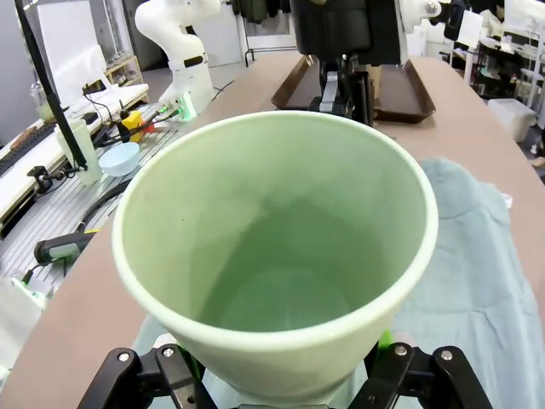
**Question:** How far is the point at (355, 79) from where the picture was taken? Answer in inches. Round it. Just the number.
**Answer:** 9

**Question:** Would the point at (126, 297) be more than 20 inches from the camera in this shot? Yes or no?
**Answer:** No

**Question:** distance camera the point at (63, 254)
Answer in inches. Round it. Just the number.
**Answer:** 19

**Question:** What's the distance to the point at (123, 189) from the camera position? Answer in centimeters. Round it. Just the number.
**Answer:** 66

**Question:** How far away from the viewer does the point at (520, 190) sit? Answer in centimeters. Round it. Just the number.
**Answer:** 32

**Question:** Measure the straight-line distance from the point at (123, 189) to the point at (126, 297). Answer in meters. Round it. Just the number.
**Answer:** 0.46

